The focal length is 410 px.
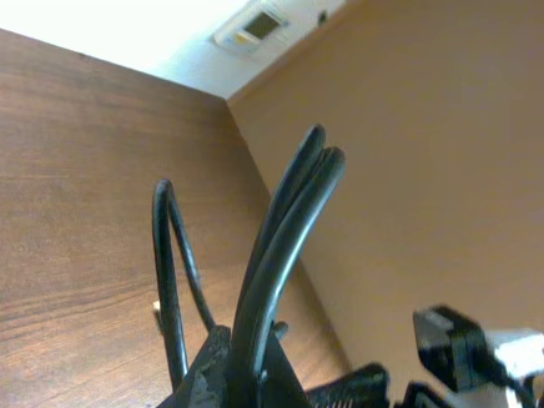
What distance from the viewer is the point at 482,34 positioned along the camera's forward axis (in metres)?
0.81

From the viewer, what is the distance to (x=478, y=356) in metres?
0.25

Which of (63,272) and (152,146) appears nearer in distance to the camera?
(63,272)

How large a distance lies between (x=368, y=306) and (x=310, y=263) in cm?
16.1

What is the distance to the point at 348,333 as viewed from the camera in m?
0.93

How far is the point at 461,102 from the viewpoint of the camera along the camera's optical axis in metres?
0.83

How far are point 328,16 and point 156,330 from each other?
0.77 m

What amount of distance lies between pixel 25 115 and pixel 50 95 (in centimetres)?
6.5

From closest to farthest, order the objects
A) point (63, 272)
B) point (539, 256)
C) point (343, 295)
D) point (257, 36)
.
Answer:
1. point (63, 272)
2. point (539, 256)
3. point (257, 36)
4. point (343, 295)

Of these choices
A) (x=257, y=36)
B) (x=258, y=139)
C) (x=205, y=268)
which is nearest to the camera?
(x=205, y=268)

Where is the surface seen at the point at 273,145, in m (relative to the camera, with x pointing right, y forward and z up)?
(0.003, 1.011, 0.146)

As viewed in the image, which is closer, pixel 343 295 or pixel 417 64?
pixel 417 64

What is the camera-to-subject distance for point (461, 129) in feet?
2.71

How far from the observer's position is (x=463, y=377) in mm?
249

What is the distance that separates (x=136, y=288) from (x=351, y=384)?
1.094 feet

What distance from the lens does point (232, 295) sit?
0.70 m

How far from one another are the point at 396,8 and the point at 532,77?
30.4cm

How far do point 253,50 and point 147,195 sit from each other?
45.1 centimetres

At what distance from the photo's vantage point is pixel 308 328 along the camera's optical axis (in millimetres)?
852

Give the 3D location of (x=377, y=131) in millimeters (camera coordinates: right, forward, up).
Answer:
(229, 902, 158)

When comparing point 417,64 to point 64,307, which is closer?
point 64,307

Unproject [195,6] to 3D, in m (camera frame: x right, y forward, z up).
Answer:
(-0.135, 0.701, 0.345)

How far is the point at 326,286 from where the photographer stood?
94.9 cm
